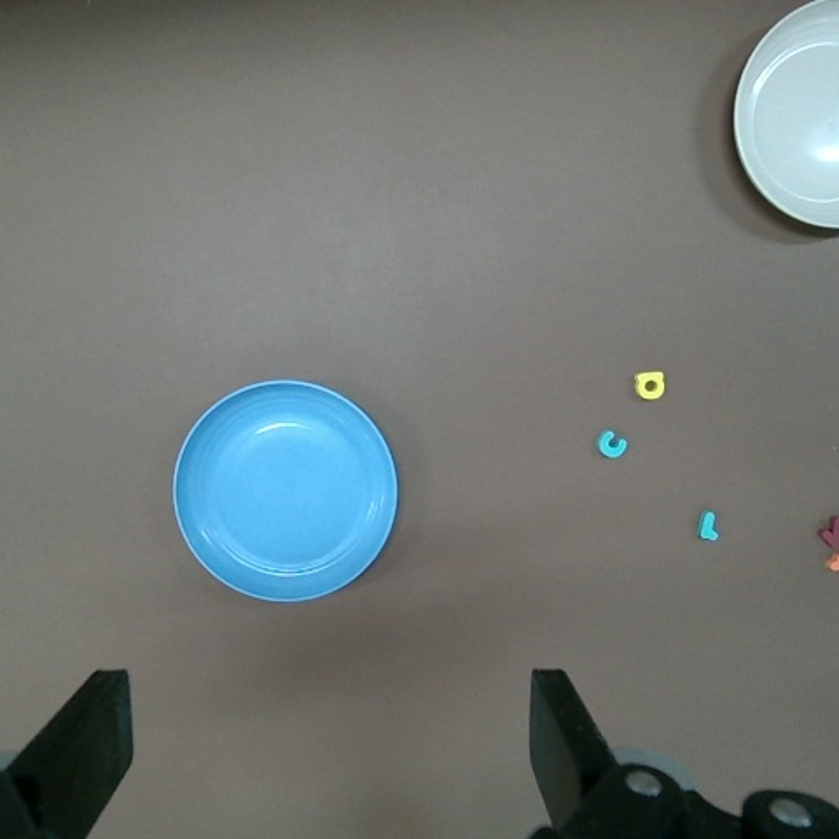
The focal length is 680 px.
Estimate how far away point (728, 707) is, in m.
0.649
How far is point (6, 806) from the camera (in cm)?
10.0
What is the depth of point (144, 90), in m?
0.590
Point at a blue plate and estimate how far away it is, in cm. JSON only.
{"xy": [287, 479], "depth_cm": 61.7}
